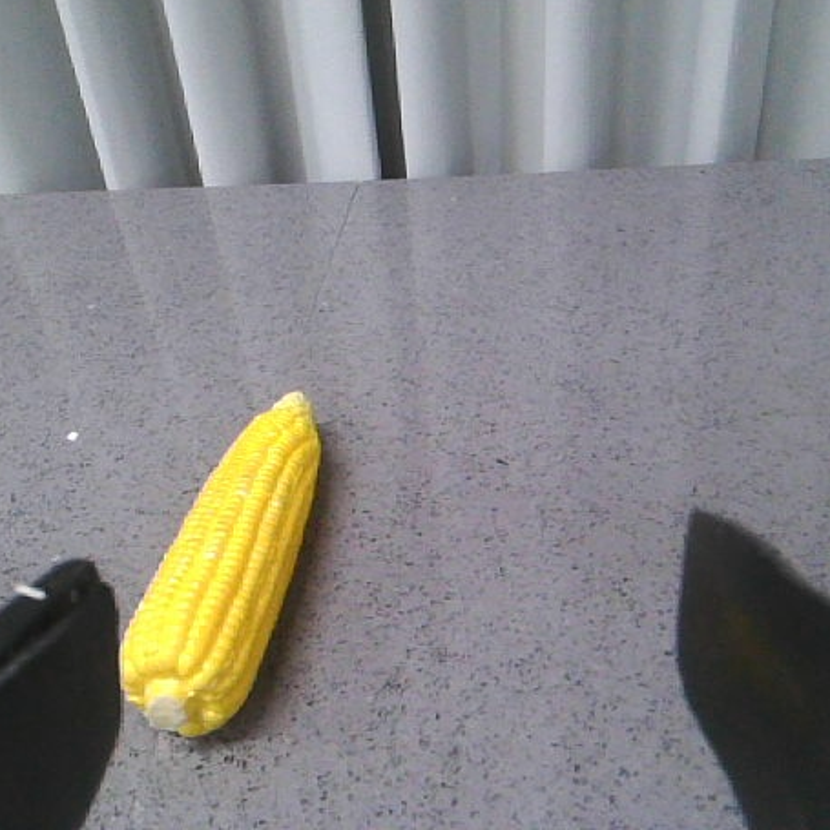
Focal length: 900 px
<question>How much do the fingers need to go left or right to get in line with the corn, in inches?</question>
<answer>left by 2.4</answer>
